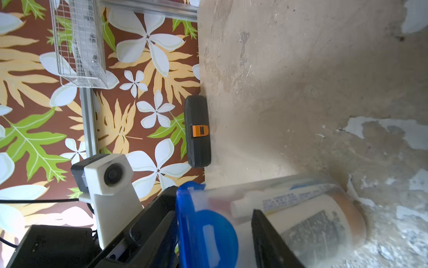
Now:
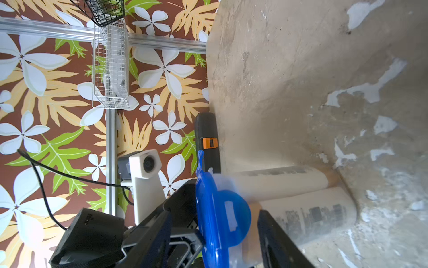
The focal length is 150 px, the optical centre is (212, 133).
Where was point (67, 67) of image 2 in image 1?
[22, 32]
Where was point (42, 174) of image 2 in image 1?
[11, 161]
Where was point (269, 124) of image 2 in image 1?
[268, 129]
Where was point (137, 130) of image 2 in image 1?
[119, 113]
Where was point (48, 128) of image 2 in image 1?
[10, 109]
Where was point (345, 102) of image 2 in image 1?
[373, 136]
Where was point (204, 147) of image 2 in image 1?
[194, 134]
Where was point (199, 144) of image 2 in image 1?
[189, 131]
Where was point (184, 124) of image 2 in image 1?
[173, 106]
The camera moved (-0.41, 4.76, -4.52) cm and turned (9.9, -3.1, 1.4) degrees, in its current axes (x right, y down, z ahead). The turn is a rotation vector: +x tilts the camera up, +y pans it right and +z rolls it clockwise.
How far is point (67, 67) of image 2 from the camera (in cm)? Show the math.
In image 1: (22, 32)
Lens distortion: small, but non-square pixels can throw off triangulation
Depth ≈ 59.4 cm
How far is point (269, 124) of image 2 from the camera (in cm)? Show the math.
In image 1: (268, 129)
Lens distortion: small
With the camera's turn undone = (268, 129) rotated by (-9.9, 3.1, -1.4) degrees = (278, 154)
Disparity in y = 154 - 124 = 30 px
Pixels from centre = 154 - 133 = 21 px
Depth = (focal length · move down - pixels from centre · move ahead) / disparity = (150 · 4.76 - 21 · (-4.52)) / 30 = (714 - (-94.92)) / 30 = 808.92 / 30 = 27.0 cm
